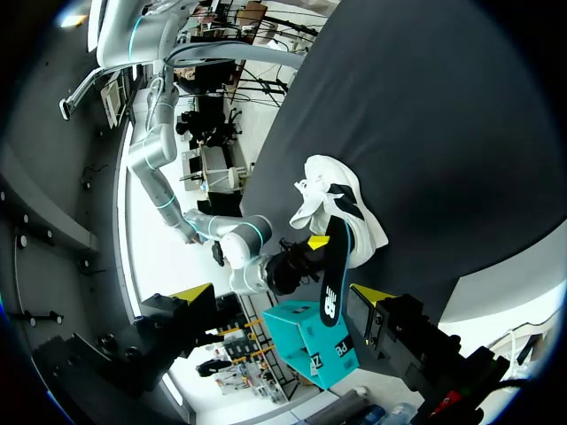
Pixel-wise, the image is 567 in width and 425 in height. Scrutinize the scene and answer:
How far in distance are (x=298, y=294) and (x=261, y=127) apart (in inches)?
94.15

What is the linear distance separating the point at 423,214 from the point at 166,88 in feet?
3.14

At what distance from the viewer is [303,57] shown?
754 millimetres

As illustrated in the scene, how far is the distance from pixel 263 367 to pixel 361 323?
3.33 metres

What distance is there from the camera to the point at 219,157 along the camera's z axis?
396.7cm

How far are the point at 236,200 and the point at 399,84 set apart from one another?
2226 mm

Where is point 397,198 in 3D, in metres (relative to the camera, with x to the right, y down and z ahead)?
(0.226, -0.036, 0.316)

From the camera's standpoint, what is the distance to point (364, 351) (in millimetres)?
444

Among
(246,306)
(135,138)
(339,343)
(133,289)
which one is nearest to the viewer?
(339,343)

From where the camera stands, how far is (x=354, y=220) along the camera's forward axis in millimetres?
329

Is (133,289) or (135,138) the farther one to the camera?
(135,138)

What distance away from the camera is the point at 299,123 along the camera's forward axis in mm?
529

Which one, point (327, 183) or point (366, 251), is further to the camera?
point (327, 183)

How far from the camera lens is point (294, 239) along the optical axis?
704 mm

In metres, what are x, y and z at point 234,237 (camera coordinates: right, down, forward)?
(-0.135, 0.059, 0.517)

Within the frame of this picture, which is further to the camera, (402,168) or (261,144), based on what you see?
(261,144)

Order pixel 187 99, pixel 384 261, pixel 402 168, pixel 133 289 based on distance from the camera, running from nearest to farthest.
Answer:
pixel 402 168, pixel 384 261, pixel 133 289, pixel 187 99

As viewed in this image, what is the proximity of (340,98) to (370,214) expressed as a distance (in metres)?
0.28

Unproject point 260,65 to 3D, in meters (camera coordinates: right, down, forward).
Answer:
(-0.324, -2.341, 2.188)

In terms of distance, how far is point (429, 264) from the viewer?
267 mm

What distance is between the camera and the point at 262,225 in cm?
58.1

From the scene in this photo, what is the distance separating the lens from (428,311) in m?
0.26

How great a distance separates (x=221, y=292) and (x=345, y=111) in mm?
3254
